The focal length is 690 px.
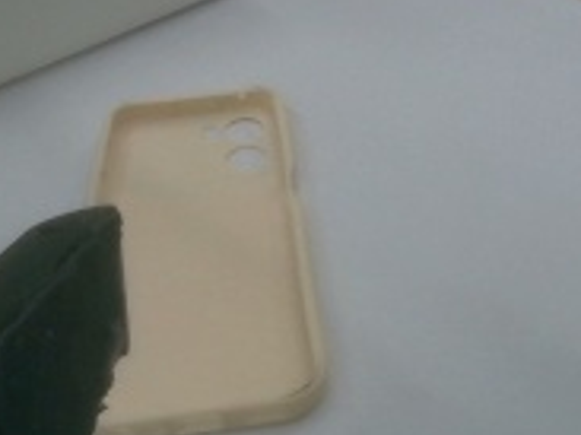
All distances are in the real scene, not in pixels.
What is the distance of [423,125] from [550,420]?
0.487ft

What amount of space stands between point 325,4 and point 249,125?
0.395 feet

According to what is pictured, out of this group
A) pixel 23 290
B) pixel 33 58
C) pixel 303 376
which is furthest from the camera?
pixel 33 58

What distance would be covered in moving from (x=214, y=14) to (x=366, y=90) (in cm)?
11.7

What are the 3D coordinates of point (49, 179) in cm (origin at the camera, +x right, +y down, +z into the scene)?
(-10.3, -1.7, 29.9)

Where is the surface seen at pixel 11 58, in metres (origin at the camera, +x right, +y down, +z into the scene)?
(-0.137, -0.078, 0.343)

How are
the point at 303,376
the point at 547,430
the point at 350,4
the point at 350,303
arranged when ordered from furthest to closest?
the point at 350,4 > the point at 350,303 > the point at 303,376 > the point at 547,430

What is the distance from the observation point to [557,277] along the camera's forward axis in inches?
9.38

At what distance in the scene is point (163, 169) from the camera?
0.297m

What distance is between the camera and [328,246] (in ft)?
0.852

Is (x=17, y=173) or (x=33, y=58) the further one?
(x=33, y=58)

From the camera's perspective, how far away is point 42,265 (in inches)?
3.16

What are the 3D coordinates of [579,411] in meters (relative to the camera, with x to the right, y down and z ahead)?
(0.086, 0.057, 0.202)

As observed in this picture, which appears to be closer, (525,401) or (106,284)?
(106,284)

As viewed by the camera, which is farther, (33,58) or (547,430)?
(33,58)

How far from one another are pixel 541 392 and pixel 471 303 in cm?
3.8

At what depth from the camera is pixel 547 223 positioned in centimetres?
25.8

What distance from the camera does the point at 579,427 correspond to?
199 millimetres

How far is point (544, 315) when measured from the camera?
228 millimetres

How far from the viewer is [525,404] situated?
206 millimetres

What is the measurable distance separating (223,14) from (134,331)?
222mm

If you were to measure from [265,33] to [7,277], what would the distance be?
1.046 feet

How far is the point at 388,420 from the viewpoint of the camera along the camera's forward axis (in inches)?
8.13
